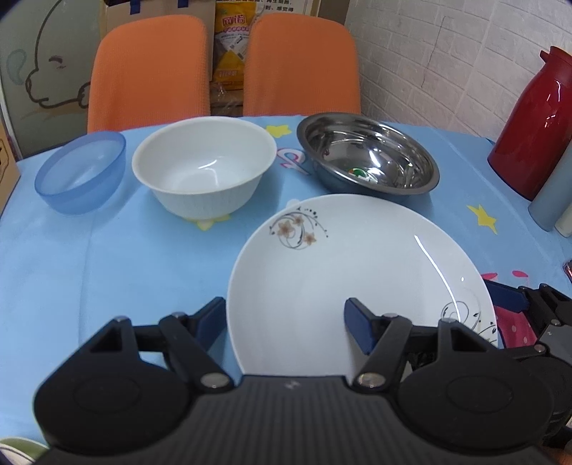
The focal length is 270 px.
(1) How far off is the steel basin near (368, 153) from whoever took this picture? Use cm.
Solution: Looks like 26.4 cm.
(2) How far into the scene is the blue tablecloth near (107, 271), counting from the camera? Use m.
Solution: I'd estimate 0.155 m.
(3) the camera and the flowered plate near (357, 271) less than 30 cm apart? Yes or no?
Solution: yes
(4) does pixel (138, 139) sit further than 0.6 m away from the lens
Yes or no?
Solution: no
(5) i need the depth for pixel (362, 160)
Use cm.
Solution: The camera is 26.2 cm from pixel (362, 160).
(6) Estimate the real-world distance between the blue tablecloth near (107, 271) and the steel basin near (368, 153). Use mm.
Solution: It's about 264 mm.
